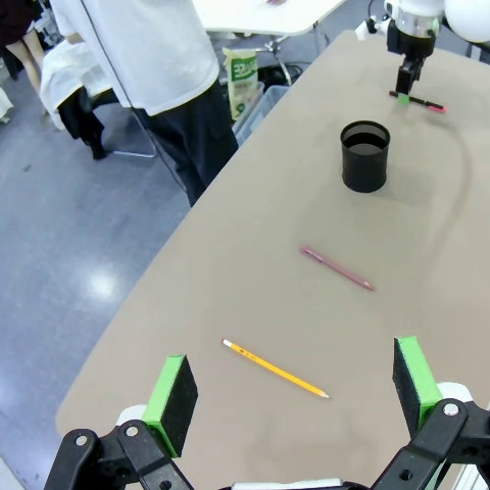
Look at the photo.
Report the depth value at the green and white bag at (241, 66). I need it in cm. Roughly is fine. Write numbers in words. one hundred eighty-one centimetres
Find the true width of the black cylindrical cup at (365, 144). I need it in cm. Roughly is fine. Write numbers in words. seven centimetres
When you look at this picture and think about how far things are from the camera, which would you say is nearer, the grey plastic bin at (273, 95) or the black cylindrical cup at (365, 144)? the black cylindrical cup
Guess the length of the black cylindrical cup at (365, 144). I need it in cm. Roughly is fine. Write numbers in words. thirteen centimetres
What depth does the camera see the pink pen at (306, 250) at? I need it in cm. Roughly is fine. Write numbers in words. sixty-one centimetres
